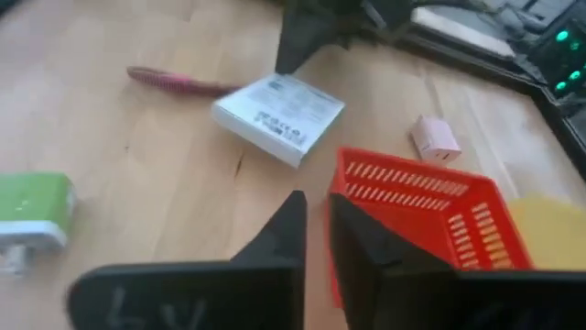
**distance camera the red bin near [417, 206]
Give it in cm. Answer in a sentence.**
The distance between the lens and the red bin near [417, 206] is 27.9 centimetres.

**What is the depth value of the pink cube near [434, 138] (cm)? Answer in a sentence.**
The range from the camera to the pink cube near [434, 138] is 32.3 centimetres.

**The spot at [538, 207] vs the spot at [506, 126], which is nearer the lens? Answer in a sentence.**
Between the spot at [538, 207] and the spot at [506, 126], the lens is nearest to the spot at [538, 207].

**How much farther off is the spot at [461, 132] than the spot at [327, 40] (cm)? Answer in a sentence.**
The front-to-back separation from the spot at [327, 40] back to the spot at [461, 132] is 8.5 centimetres.

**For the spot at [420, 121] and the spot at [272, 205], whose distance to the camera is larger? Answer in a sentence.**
From the camera's viewpoint, the farther of the spot at [420, 121] and the spot at [272, 205] is the spot at [420, 121].

